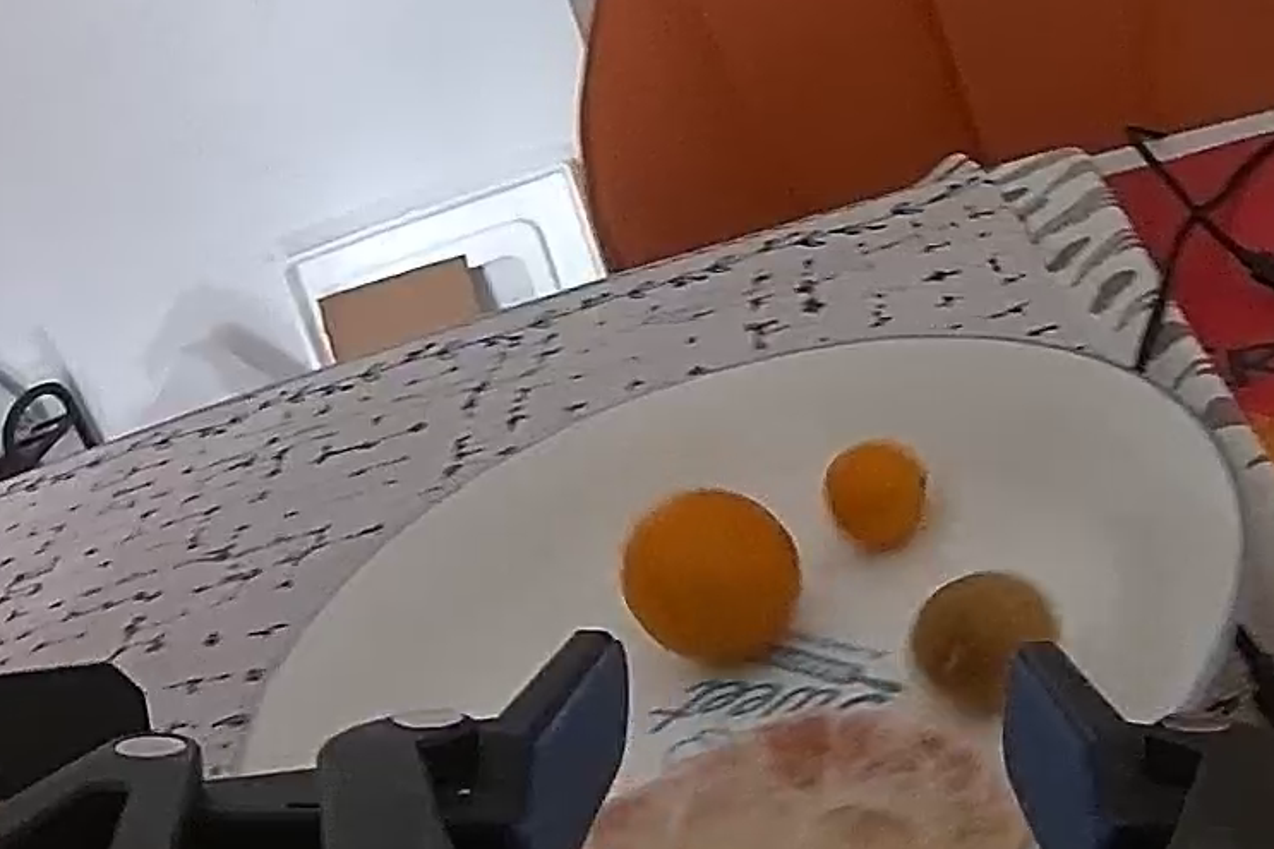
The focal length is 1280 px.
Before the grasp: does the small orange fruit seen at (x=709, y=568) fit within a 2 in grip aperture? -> Yes
